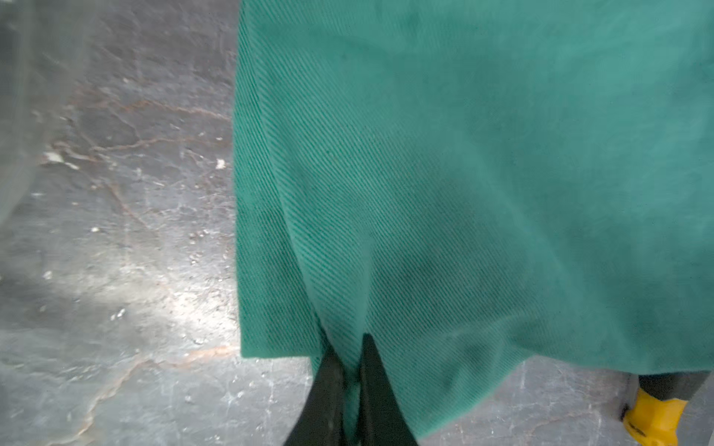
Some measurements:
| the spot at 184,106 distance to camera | 4.5 in. |
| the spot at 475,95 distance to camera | 5.1 in. |
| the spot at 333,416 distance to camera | 2.4 in. |
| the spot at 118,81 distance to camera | 4.3 in. |
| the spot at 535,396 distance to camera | 7.0 in. |
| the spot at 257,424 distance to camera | 5.3 in. |
